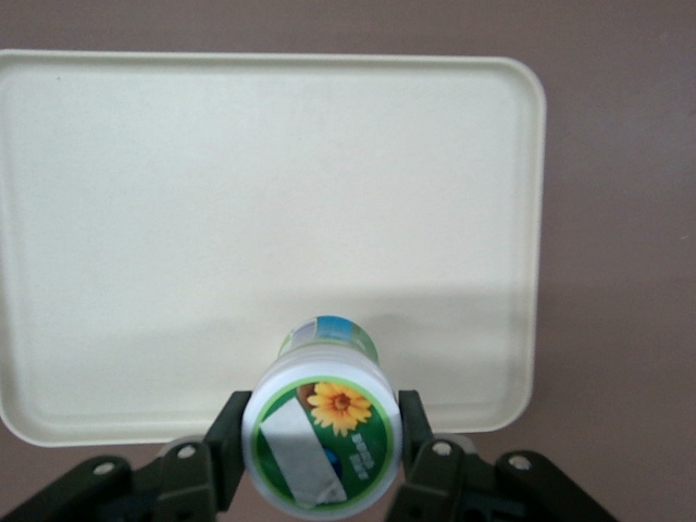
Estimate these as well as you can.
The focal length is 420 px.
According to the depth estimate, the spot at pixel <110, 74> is 280 millimeters from the camera.
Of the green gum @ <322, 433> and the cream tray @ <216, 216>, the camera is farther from the cream tray.
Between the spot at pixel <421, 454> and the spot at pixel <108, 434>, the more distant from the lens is the spot at pixel <108, 434>.
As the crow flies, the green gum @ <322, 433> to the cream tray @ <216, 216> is 205 millimeters.
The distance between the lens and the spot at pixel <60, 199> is 288 millimeters.
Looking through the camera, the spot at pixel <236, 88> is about 286 millimeters away.
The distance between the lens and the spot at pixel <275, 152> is 293 millimeters.
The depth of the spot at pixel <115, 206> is 291 millimeters.
